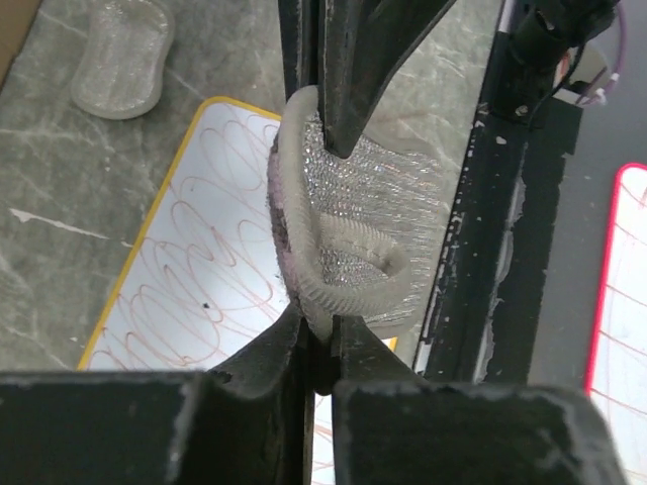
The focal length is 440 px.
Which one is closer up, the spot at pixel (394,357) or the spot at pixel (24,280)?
spot at pixel (394,357)
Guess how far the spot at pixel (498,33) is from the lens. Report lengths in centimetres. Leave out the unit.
52.7
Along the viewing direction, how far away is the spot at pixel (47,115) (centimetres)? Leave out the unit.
47.3
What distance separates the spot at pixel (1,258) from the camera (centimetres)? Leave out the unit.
43.9
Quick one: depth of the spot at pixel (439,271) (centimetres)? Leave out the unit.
46.1
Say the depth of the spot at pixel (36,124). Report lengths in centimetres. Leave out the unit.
47.0
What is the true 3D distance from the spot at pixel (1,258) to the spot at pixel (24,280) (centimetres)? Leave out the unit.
3.2
